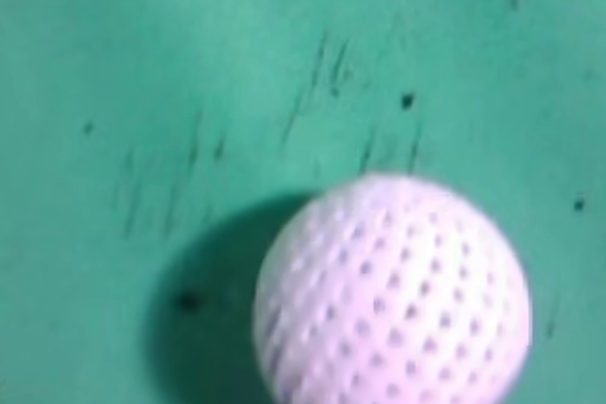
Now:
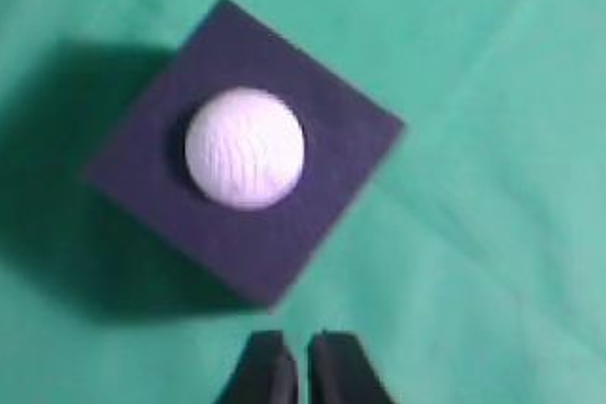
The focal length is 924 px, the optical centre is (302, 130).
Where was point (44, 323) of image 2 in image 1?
out of view
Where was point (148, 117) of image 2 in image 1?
out of view
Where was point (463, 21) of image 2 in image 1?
out of view
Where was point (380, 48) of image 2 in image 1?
out of view
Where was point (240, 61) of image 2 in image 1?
out of view
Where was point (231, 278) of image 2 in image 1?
out of view
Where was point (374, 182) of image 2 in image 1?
out of view
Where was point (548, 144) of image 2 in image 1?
out of view
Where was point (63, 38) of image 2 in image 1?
out of view
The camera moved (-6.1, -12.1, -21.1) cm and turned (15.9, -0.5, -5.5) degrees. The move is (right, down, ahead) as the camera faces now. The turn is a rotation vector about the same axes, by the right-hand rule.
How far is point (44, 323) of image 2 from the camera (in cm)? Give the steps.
Match in image 1: out of view, so can't triangulate
Estimated depth ≈ 38.7 cm
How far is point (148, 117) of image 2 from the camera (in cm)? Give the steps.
Match in image 1: out of view, so can't triangulate
Estimated depth ≈ 32.3 cm
